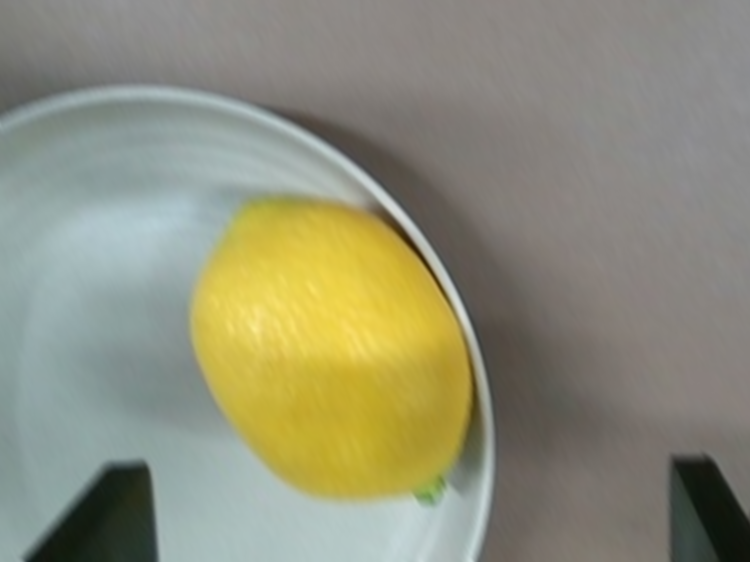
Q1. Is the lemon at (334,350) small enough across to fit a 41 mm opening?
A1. no

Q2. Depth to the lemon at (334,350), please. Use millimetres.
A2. The depth is 209 mm.

